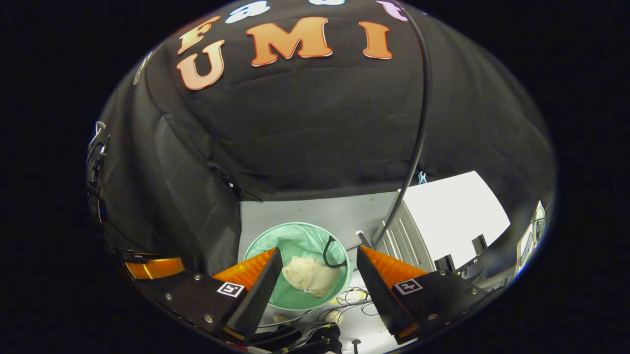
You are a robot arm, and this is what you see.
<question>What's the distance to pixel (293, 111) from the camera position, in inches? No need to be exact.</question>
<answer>about 26 inches</answer>
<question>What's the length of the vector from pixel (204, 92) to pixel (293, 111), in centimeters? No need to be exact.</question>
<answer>about 49 centimeters</answer>
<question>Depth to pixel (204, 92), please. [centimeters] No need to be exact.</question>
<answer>about 51 centimeters</answer>
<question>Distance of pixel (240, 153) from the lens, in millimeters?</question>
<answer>about 838 millimeters</answer>
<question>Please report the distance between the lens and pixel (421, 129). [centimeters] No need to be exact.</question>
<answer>about 27 centimeters</answer>
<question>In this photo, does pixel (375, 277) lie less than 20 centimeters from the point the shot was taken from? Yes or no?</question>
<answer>yes</answer>
